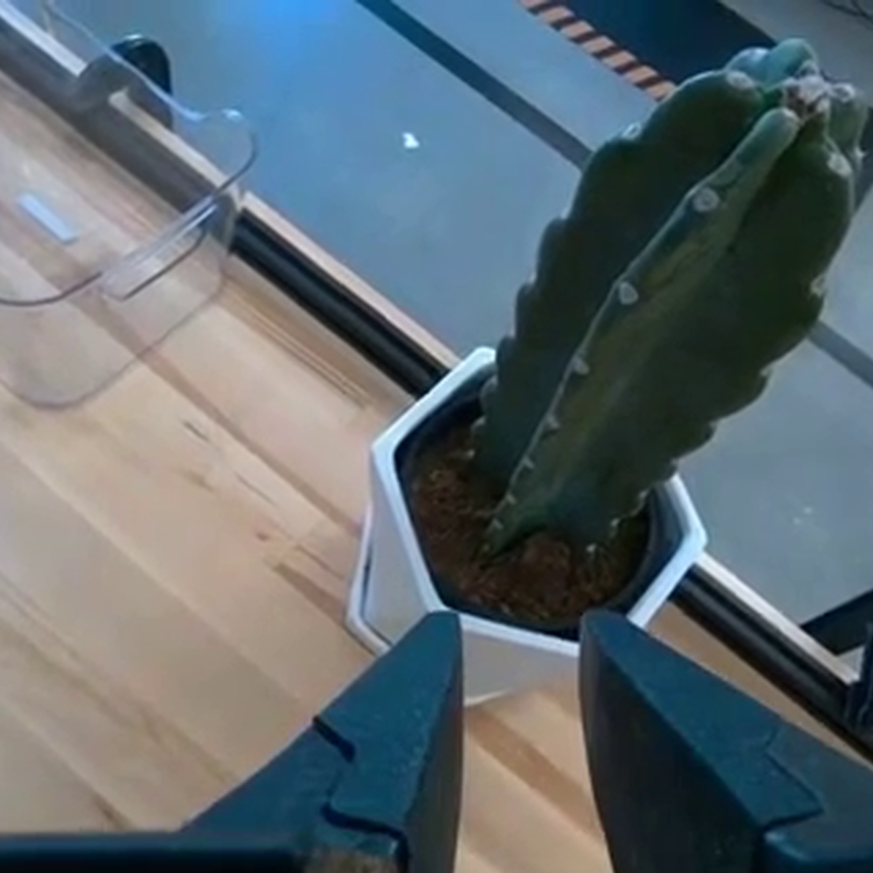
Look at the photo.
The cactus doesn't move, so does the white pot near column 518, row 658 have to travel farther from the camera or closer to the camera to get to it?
Closer.
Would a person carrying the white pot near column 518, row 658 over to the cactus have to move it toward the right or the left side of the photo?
Right.
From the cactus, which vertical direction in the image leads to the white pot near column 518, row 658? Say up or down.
Down.
